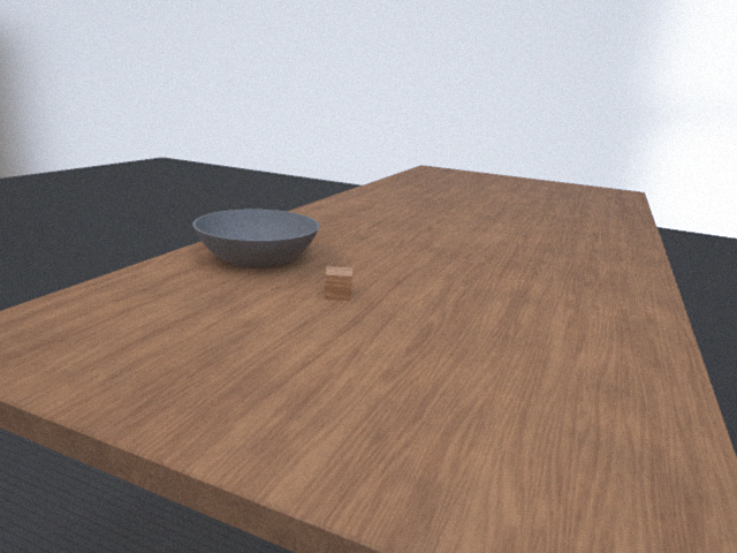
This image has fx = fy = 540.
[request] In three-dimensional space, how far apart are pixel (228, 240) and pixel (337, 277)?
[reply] 15 centimeters
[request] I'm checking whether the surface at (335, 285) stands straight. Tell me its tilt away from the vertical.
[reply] 0 degrees
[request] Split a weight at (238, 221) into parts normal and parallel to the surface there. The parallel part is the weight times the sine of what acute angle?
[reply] 61 degrees
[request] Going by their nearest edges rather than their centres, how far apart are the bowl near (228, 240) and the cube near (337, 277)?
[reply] 6 centimeters
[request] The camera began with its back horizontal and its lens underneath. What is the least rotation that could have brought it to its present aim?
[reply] 70 degrees
